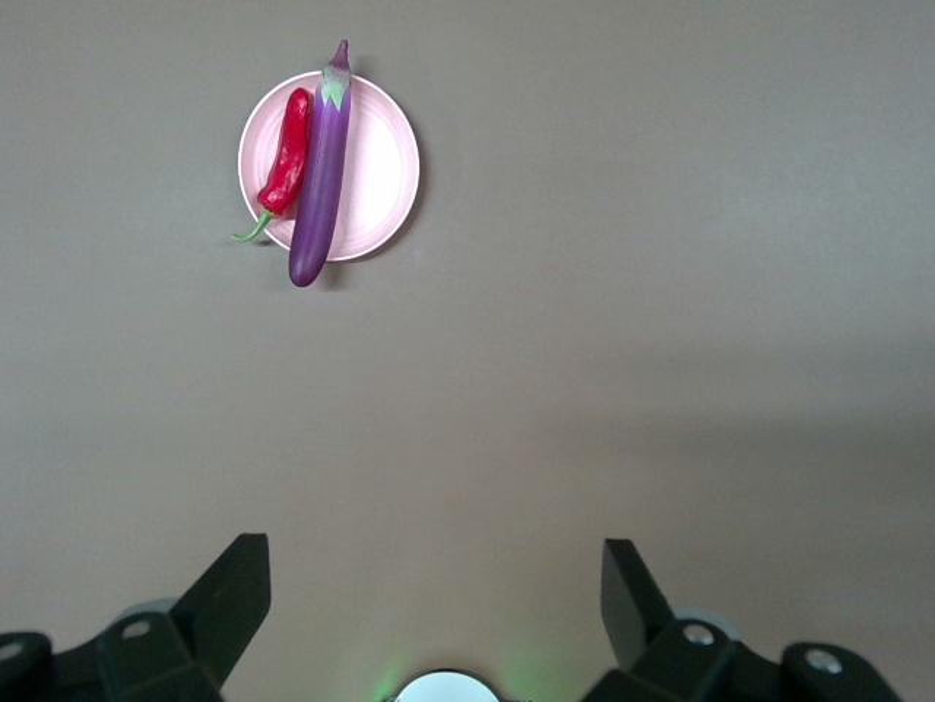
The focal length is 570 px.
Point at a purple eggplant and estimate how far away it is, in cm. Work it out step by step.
Position in the image: (319, 196)
Edges: (305, 285), (344, 41)
Size in pixels = √((344 - 305)² + (285 - 41)²) = 247 px
True size ≈ 25.1 cm
Distance = focal length × true size / size in pixels = 570 × 25.1 / 247 = 57.9 cm
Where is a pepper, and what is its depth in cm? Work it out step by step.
Position in the image: (287, 168)
Edges: (256, 235), (310, 101)
Size in pixels = √((310 - 256)² + (235 - 101)²) = 144 px
True size ≈ 15.3 cm
Distance = focal length × true size / size in pixels = 570 × 15.3 / 144 = 60.6 cm
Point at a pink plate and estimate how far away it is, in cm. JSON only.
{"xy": [382, 161], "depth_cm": 62.3}
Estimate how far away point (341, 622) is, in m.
0.715
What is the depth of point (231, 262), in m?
0.654
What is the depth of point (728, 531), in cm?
67.5
